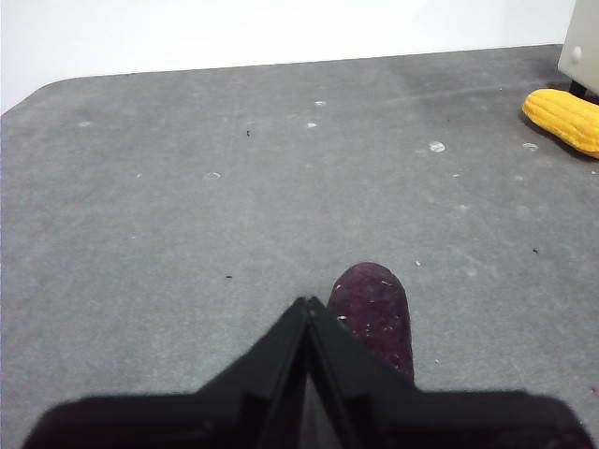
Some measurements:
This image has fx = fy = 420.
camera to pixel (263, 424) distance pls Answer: Around 69 millimeters.
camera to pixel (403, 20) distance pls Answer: Around 681 millimeters.
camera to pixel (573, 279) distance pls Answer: Around 275 millimeters.
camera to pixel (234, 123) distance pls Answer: Around 512 millimeters.
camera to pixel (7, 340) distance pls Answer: Around 260 millimeters.
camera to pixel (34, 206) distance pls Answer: Around 385 millimeters.
